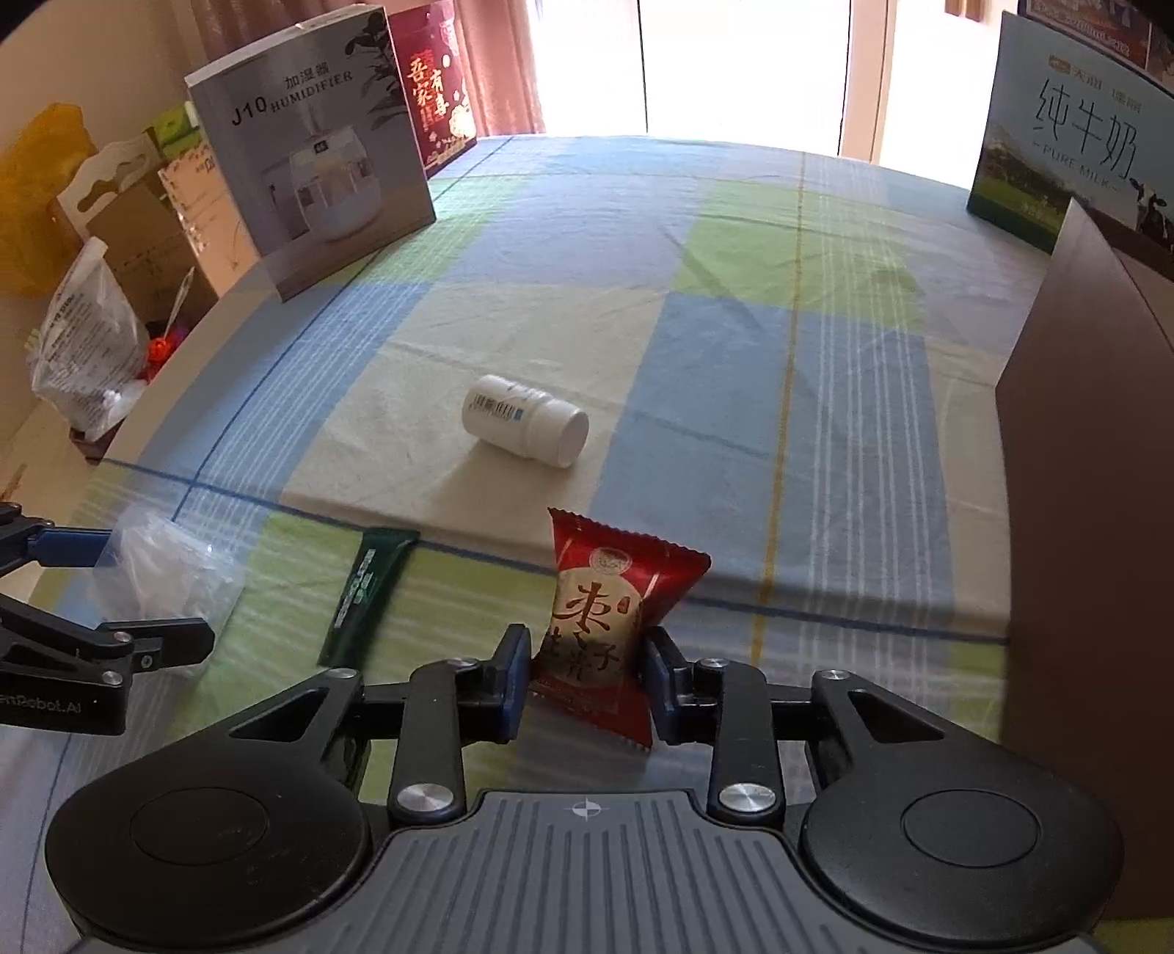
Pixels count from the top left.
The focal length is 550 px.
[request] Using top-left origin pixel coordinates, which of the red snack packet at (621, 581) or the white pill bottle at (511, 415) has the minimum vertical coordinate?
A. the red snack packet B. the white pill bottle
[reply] B
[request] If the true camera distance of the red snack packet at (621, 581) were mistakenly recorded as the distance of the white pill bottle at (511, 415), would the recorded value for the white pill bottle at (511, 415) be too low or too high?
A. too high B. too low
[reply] B
